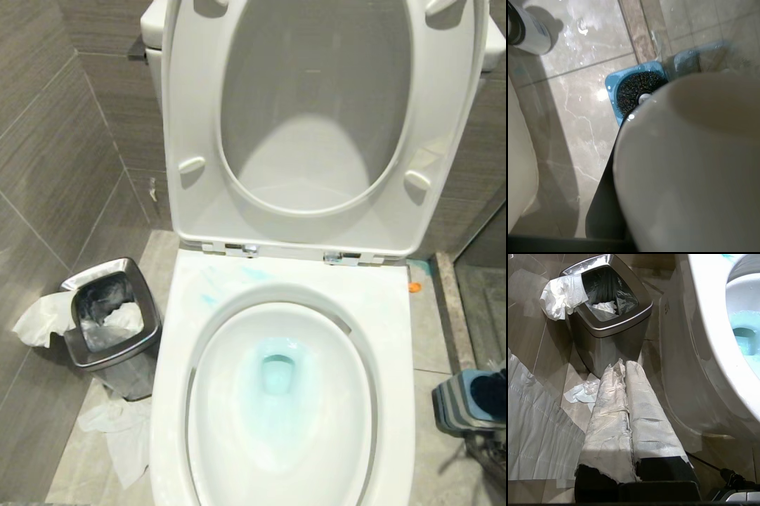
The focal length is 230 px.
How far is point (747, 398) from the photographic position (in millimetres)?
339

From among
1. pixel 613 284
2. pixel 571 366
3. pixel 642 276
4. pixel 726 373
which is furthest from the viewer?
pixel 642 276

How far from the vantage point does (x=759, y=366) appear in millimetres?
577

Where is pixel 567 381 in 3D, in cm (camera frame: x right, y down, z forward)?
(-24.5, 0.3, 81.2)

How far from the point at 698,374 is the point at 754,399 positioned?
13.3 centimetres

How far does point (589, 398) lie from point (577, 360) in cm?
16.0

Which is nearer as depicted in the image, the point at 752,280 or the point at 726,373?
the point at 726,373

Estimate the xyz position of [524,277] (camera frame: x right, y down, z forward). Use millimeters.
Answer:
(-203, -192, 400)

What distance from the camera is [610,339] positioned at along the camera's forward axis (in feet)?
1.83

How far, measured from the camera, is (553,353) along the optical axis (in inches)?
24.99

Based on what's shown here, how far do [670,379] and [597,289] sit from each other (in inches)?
13.64

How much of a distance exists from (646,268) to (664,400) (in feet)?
2.03

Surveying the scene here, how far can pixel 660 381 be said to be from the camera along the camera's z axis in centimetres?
79.9

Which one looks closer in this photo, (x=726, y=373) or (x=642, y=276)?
(x=726, y=373)

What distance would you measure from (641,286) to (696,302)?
0.711 ft

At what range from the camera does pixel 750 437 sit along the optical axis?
36.9 cm

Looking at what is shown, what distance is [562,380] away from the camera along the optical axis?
2.539 feet

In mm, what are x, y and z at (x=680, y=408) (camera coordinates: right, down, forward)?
(132, 83, 692)

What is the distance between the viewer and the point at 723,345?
0.38 metres

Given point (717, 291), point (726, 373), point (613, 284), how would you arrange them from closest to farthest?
point (726, 373) < point (717, 291) < point (613, 284)

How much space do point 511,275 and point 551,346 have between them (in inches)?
10.94

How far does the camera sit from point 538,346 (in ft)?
1.68

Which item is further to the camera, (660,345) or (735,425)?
(660,345)
